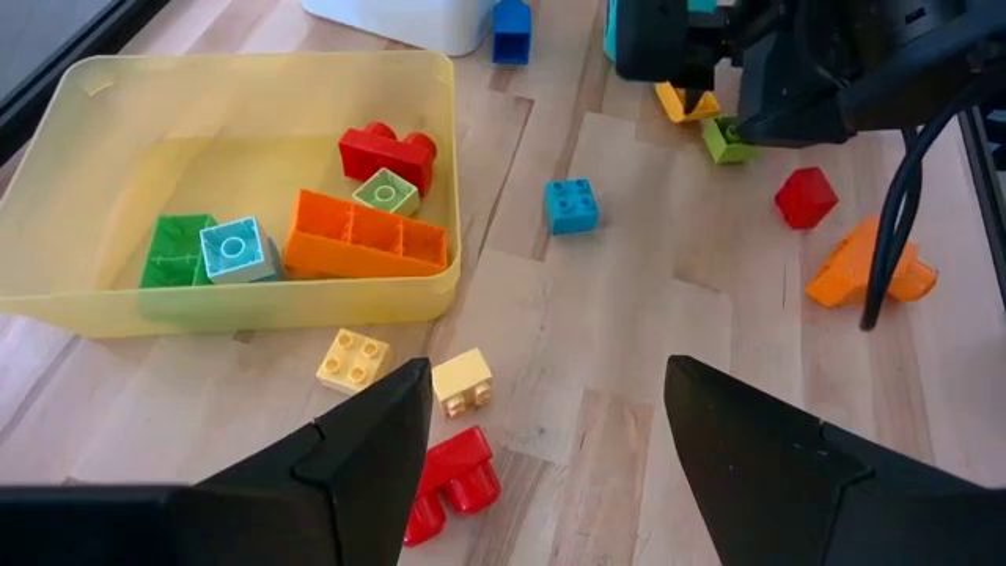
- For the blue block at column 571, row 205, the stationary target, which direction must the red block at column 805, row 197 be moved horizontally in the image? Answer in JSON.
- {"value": "left"}
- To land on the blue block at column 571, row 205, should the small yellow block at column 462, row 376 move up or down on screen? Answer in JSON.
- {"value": "up"}
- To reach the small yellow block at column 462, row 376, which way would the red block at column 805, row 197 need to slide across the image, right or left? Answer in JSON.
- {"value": "left"}
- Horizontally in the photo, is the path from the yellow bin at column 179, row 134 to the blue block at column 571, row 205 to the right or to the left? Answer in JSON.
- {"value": "right"}
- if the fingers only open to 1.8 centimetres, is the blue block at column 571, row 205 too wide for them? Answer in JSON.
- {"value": true}
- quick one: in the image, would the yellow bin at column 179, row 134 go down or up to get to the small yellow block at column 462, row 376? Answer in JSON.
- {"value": "down"}
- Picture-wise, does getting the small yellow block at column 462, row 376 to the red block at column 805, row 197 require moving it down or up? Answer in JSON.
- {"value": "up"}
